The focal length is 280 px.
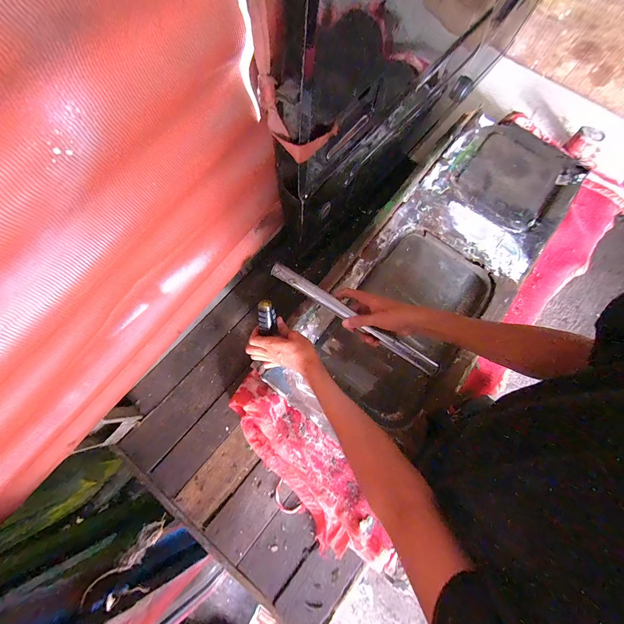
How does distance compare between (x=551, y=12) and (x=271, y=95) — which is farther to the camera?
(x=551, y=12)

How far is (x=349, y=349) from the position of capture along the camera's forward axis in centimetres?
62.3

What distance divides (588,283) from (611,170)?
0.735 metres

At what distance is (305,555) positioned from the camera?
56.4 cm

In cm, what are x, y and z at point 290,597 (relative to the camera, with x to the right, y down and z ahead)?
(-4.2, 56.2, 54.3)

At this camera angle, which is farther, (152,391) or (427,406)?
(152,391)

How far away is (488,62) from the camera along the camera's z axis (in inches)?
39.41

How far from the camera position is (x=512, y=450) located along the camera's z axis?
465 millimetres

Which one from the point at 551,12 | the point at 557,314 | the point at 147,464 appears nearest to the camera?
the point at 147,464

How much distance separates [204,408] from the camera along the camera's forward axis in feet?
2.091

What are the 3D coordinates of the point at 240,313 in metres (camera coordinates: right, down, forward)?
(-0.183, 0.005, 0.711)

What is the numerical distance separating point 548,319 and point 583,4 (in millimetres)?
1222

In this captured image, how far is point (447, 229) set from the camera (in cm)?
69.9

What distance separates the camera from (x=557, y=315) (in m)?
1.458

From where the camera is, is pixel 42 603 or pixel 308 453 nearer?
pixel 42 603

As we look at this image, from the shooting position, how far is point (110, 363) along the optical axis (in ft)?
1.346

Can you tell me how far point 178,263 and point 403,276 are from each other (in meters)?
0.507

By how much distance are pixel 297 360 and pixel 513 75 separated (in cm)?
129.4

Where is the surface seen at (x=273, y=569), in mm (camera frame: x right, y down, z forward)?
(-79, 520, 558)

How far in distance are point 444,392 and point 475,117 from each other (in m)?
0.776

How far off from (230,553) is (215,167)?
71.6 centimetres

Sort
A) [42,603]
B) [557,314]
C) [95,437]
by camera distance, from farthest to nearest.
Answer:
[557,314]
[95,437]
[42,603]

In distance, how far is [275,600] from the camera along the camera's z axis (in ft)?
1.770
